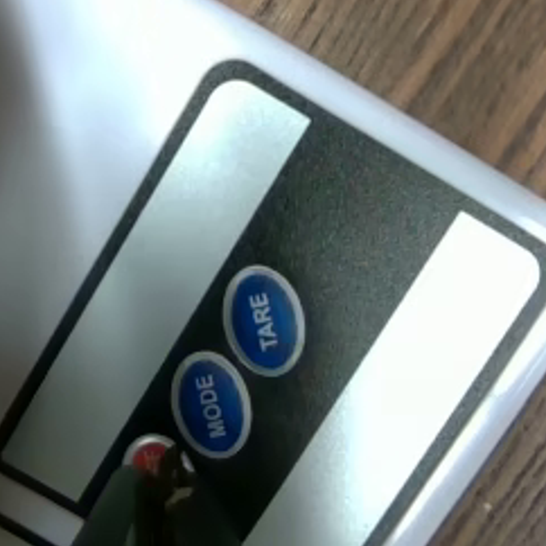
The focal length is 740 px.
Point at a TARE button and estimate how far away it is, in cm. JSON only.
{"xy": [262, 301], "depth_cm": 10.3}
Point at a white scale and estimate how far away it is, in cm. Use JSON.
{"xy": [161, 156], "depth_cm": 10.2}
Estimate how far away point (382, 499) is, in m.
0.10
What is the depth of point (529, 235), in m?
0.10
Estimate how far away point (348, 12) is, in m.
0.12
